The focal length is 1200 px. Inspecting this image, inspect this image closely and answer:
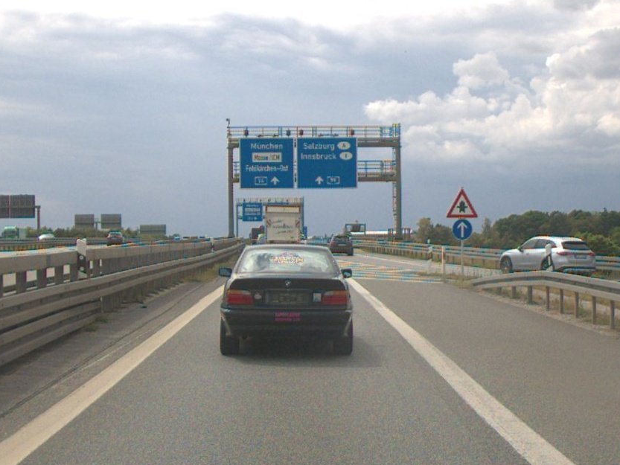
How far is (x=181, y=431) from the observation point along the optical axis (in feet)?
30.2

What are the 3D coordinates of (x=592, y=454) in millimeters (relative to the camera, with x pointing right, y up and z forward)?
(1985, -1482, 8415)

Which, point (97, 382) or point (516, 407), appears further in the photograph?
point (97, 382)

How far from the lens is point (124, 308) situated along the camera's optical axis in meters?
23.8

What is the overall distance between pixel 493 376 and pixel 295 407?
3.04m

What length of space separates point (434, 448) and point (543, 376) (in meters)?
4.52

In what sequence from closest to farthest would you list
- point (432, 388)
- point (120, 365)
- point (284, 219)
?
point (432, 388) < point (120, 365) < point (284, 219)

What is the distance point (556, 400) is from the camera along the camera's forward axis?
36.5 feet

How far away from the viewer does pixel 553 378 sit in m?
12.7

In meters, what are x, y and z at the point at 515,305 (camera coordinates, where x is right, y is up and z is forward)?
(4.43, -1.49, 25.84)

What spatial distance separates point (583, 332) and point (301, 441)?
1083 cm

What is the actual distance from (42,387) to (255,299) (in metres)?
2.85

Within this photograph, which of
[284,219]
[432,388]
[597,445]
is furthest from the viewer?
[284,219]

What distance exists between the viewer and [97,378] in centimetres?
1261

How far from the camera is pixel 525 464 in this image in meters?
7.97

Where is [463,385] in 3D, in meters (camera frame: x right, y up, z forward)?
(1.55, -1.47, 12.18)

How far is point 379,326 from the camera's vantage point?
19.4 m

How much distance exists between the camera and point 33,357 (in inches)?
570

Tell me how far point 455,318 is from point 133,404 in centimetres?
1131

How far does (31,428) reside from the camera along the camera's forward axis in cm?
937

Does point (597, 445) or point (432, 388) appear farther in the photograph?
point (432, 388)

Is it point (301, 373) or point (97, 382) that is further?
point (301, 373)

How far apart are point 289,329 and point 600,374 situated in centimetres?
349
